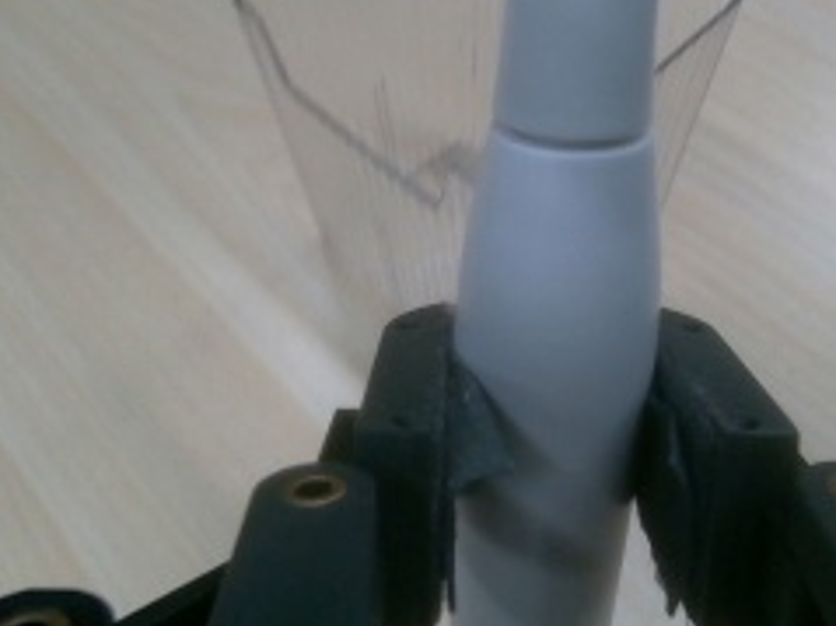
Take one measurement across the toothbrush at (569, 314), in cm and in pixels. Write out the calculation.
True span ≈ 2.3 cm
Endpoints: (459, 313), (659, 315)
Apparent span = √((659 - 459)² + (315 - 313)²) = 200 px
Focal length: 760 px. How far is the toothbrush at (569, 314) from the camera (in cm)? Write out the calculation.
Depth = focal length · true span / apparent span = 760 · 2.3 / 200 = 8.7 cm
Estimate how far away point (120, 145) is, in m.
0.327
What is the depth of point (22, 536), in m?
0.232
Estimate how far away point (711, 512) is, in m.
0.074
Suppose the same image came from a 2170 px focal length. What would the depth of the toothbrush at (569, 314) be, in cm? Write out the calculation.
Depth = focal length · true span / apparent span = 2170 · 2.3 / 200 = 25.0 cm
